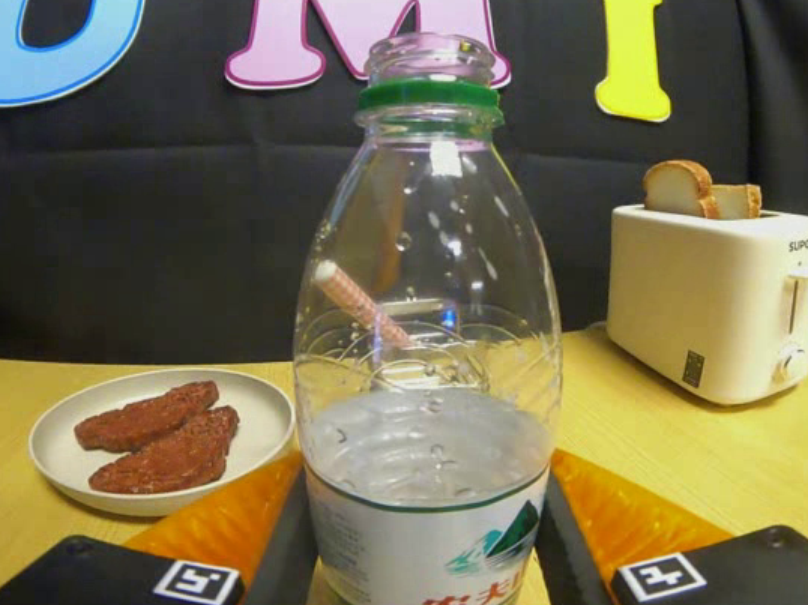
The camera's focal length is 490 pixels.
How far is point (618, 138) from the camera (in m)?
0.645
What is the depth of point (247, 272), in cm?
51.2
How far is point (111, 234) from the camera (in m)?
0.460
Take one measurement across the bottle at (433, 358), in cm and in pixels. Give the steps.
True span ≈ 5.7 cm
Opposite edges: (295, 358), (559, 358)
Span in the image = 559 - 295 = 264 px
